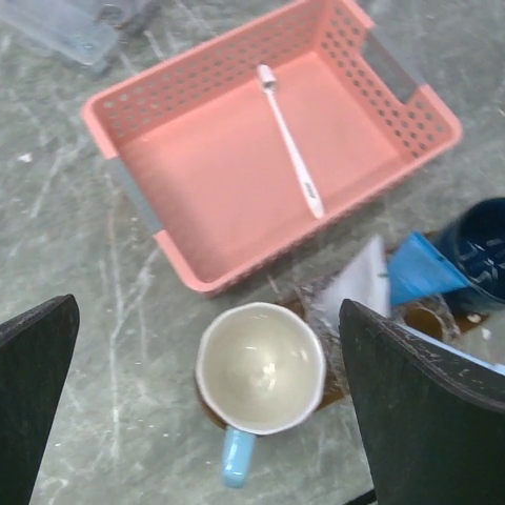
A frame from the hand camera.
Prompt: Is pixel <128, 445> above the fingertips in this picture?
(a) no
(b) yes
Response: (a)

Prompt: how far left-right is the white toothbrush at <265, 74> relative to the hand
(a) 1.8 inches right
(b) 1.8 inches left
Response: (a)

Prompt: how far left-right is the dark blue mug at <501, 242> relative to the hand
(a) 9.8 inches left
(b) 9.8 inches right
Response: (b)

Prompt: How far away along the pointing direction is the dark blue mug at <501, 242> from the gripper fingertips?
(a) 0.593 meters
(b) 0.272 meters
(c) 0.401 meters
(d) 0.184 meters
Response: (d)

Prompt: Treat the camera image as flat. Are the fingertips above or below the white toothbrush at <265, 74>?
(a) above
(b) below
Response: (b)

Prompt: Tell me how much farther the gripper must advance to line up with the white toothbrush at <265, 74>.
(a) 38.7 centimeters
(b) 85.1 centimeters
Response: (a)

